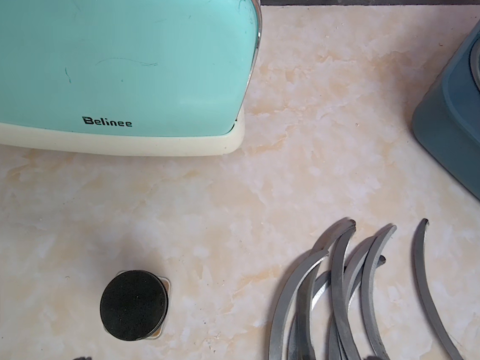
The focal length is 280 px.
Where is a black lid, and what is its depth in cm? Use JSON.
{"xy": [134, 303], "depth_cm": 18.3}
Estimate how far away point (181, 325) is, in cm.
28.2
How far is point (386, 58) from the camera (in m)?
0.437
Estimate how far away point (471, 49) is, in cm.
45.7
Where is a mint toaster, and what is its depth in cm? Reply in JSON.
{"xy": [108, 64], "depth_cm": 20.0}
